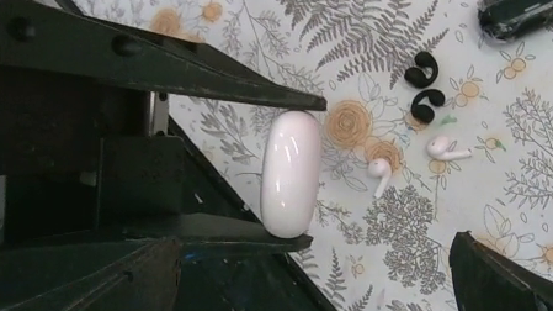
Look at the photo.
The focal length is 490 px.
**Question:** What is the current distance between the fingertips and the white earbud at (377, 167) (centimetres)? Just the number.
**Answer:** 23.0

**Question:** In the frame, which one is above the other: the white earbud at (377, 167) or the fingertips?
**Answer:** the white earbud at (377, 167)

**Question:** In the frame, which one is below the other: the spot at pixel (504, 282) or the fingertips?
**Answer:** the spot at pixel (504, 282)

